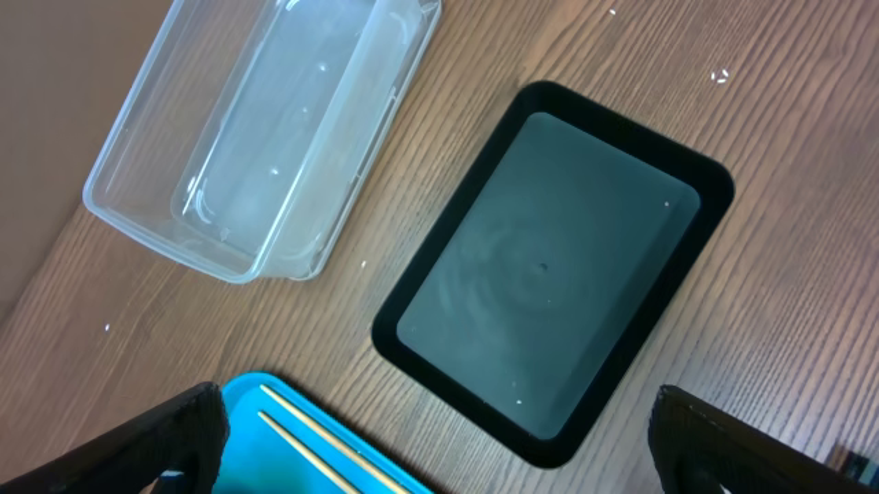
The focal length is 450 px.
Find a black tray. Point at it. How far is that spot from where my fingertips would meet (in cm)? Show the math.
Where the fingertips would meet: at (434, 408), depth ≈ 9.5 cm
Black tray: at (581, 235), depth ≈ 38.4 cm
Ahead = object depth - fingertip depth = 38.4 - 9.5 = 28.9 cm
Right of the fingertips ≈ 12.6 cm
Down from the fingertips ≈ -4.3 cm
Total distance = √(ahead² + right² + down²) = √(28.9² + 12.6² + (-4.3)²) = 31.8 cm
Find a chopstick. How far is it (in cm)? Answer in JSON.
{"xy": [306, 419], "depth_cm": 40.6}
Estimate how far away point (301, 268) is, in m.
0.409
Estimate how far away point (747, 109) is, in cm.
37.2
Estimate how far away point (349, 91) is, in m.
0.346
